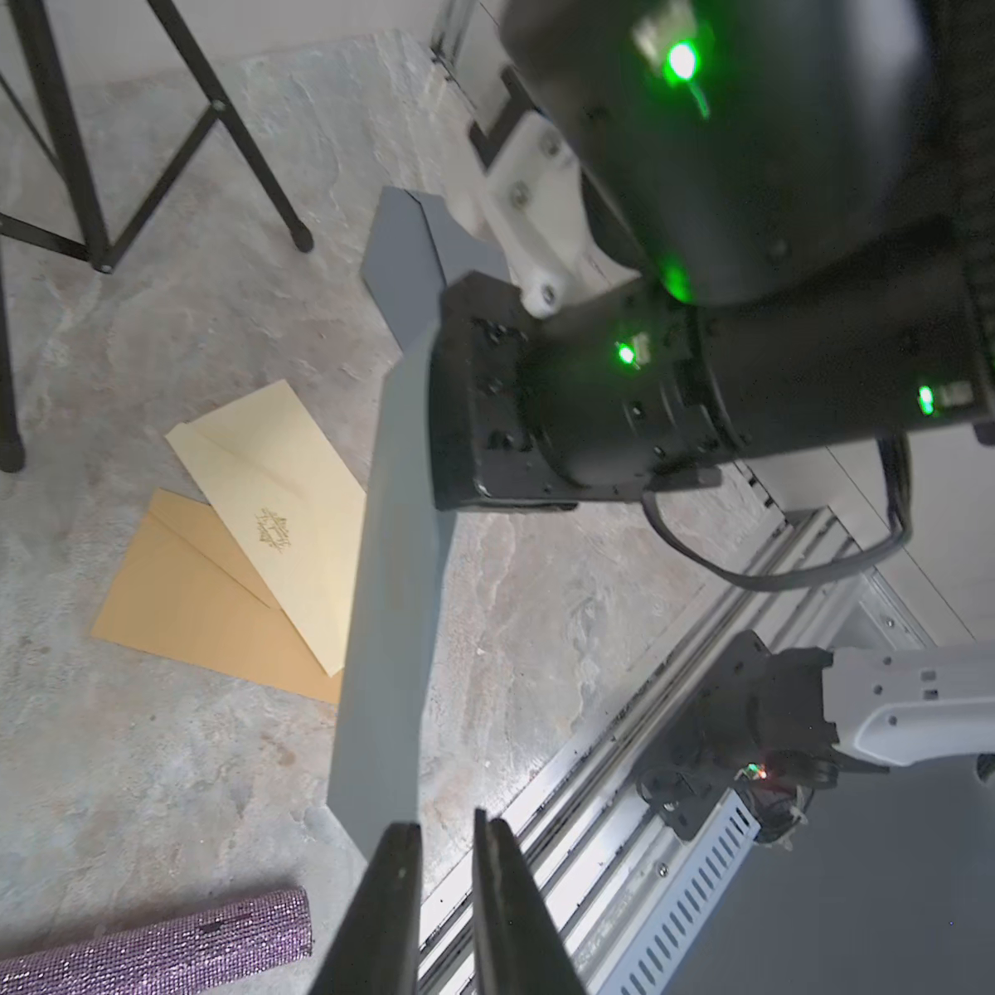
For the fingertips to be even with the cream envelope located at [260, 458], the arm must advance 0.360 metres.
The tan kraft envelope located at [194, 609] appears at a camera distance of 0.398 metres.
To line the gripper up with the cream envelope located at [260, 458], it needs to move 0.153 metres to the left.
To be in line with the tan kraft envelope located at [194, 609], the fingertips should slide 0.183 metres to the left.
